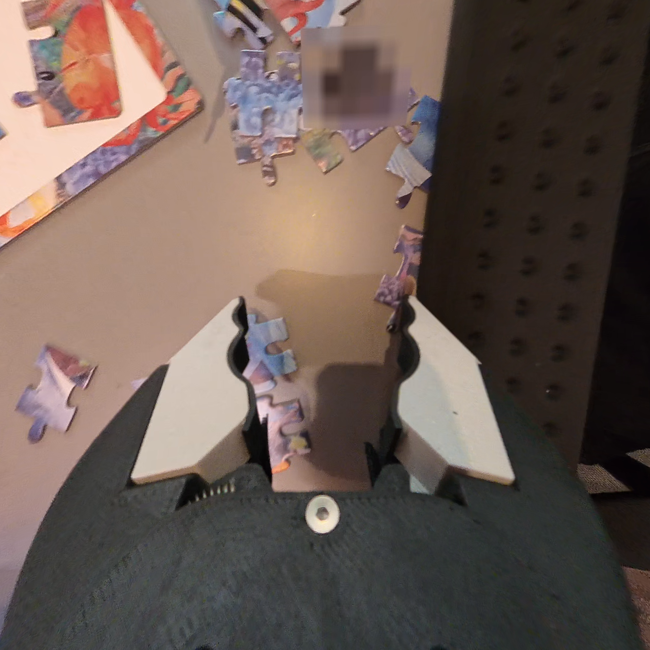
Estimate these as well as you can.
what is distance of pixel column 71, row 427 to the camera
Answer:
17.2 cm
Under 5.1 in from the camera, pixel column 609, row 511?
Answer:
no
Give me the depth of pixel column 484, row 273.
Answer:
14.3 cm
